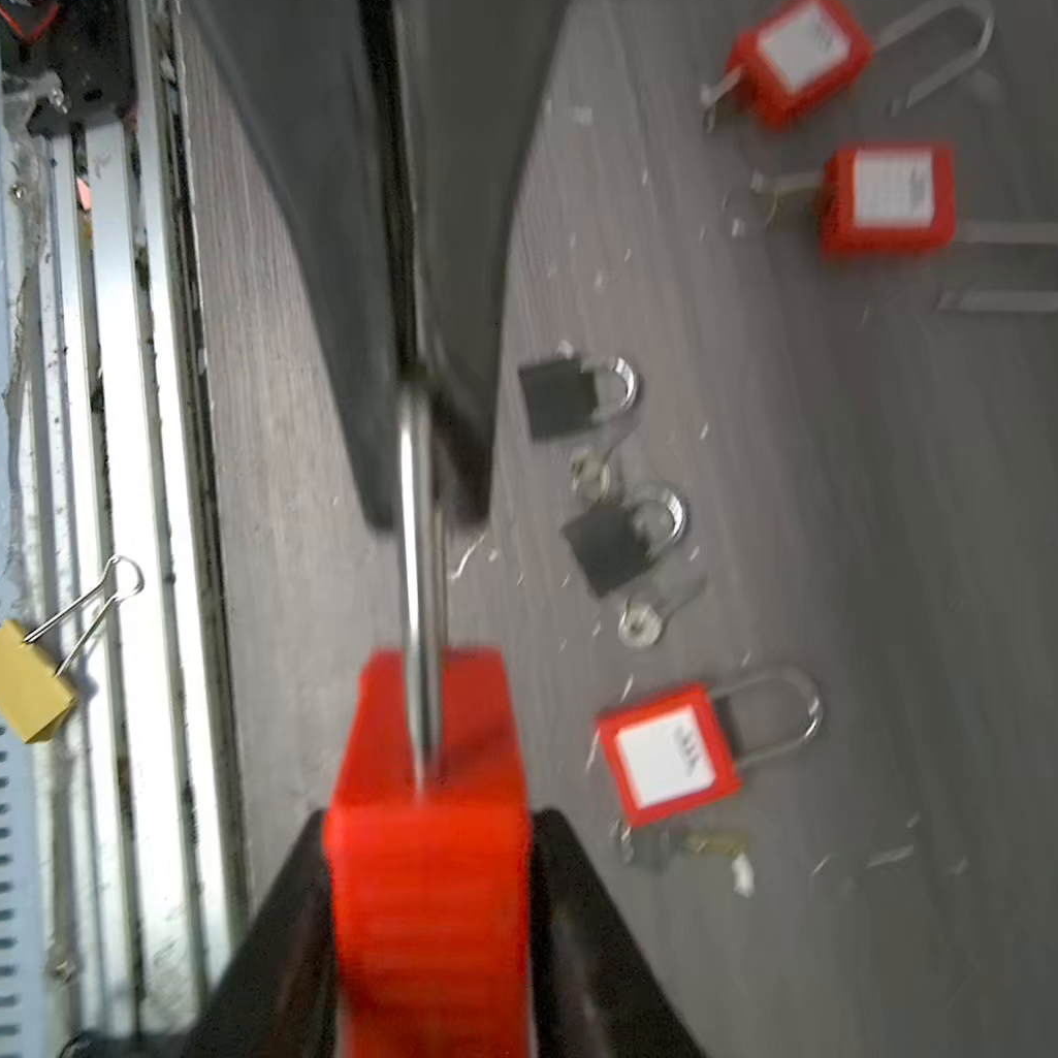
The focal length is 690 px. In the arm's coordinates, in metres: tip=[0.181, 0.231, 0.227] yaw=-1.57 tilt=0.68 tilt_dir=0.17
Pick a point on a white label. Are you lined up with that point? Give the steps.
White label: pixel (666, 763)
Spot straight below the gripper: (432, 841)
Offset right in the picture: about 0.064 m
Offset up in the picture: about -0.031 m, after correcting for the viewing angle (in raw pixels, the point is above the landing spot)
Picture right, in the arm's axes = (cos(yaw), sin(yaw)) = (cos(-1.57), sin(-1.57)) = (0.001, -1.000)
Picture up, in the arm's axes = (-sin(yaw), cos(yaw)) = (1.000, 0.001)
Move = offset right * picture right + offset up * picture up = 0.064 * (0.001, -1.000) + (-0.031) * (1.000, 0.001) = (-0.031, -0.064) m
Target = tip + move = (0.181, 0.231) + (-0.031, -0.064) = (0.150, 0.167) m
Length of the move = sqrt((-0.031)^2 + (-0.064)^2) = 0.071 m
Lined up (within 0.02 m)? 0.071 >= 0.02, so no
